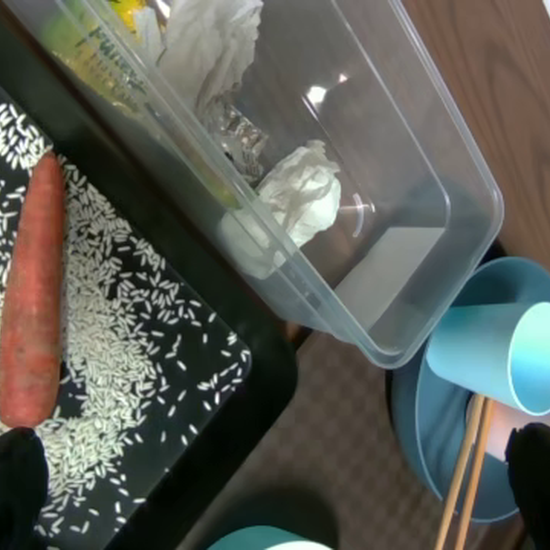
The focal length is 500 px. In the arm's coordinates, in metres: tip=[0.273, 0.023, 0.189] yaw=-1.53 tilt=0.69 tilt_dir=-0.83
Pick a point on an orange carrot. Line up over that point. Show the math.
Orange carrot: pixel (28, 368)
Going straight down, the gripper lands at: (73, 328)
Gap right in the image ≈ -0.025 m
Gap up in the image ≈ -0.014 m
Image right, in the arm's axes = (cos(yaw), sin(yaw)) = (cos(-1.53), sin(-1.53)) = (0.041, -0.999)
Image up, in the arm's axes = (-sin(yaw), cos(yaw)) = (0.999, 0.041)
Move = gap right * image right + gap up * image up = -0.025 * (0.041, -0.999) + (-0.014) * (0.999, 0.041) = (-0.015, 0.024) m
New position = tip + move = (0.273, 0.023) + (-0.015, 0.024) = (0.258, 0.047) m
Distance to move = sqrt((-0.015)^2 + 0.024^2) = 0.028 m
Lined up before moving (within 0.02 m)? 0.028 >= 0.02, so no
